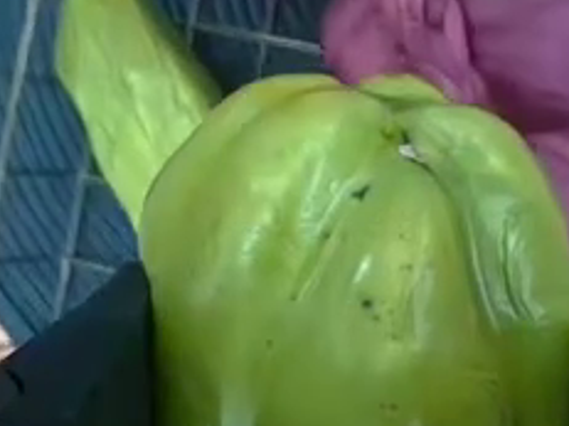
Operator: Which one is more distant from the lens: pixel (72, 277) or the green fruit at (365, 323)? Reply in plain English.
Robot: It would be pixel (72, 277).
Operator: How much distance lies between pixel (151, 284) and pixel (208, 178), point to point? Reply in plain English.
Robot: Approximately 1.4 cm.
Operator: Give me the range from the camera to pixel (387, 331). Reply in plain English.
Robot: Around 8.3 cm.
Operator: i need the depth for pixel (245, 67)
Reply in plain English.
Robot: 26.1 cm.
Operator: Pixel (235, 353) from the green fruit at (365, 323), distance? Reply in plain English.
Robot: 1.5 cm
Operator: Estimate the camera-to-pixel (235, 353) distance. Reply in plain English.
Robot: It's about 8.7 cm away.
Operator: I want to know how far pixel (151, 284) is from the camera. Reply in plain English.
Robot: Around 9.4 cm.
